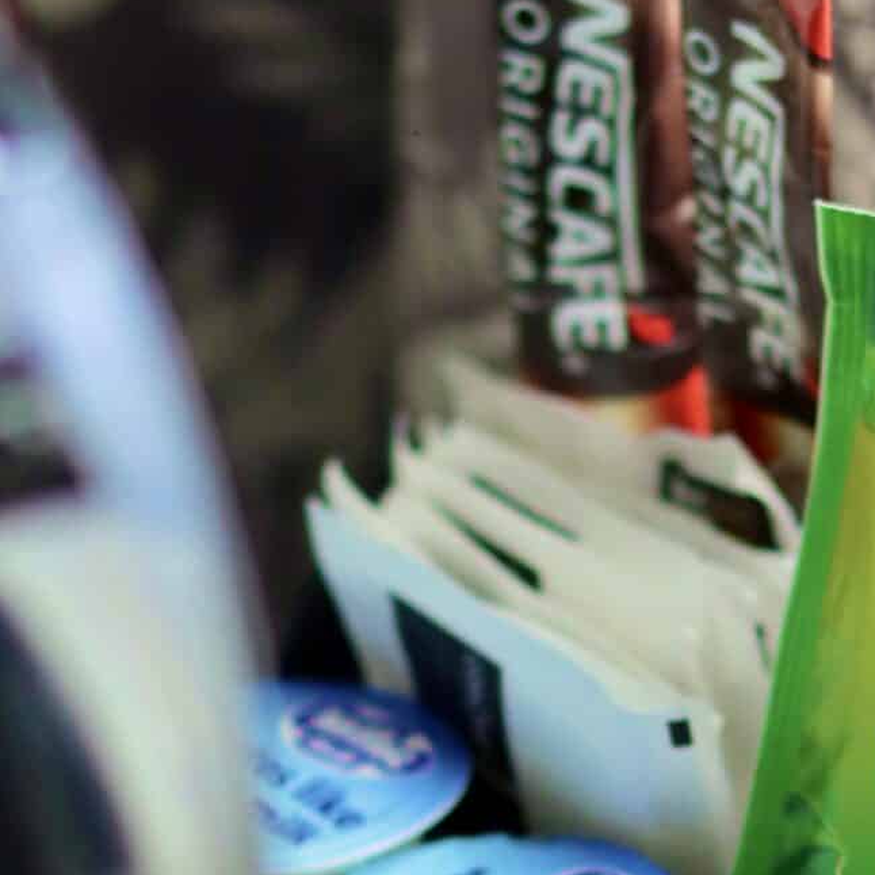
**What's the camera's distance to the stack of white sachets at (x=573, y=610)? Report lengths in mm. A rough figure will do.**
about 548 millimeters

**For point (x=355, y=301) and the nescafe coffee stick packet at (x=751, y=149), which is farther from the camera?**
point (x=355, y=301)

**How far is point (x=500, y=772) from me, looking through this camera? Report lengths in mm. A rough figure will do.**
about 557 millimeters

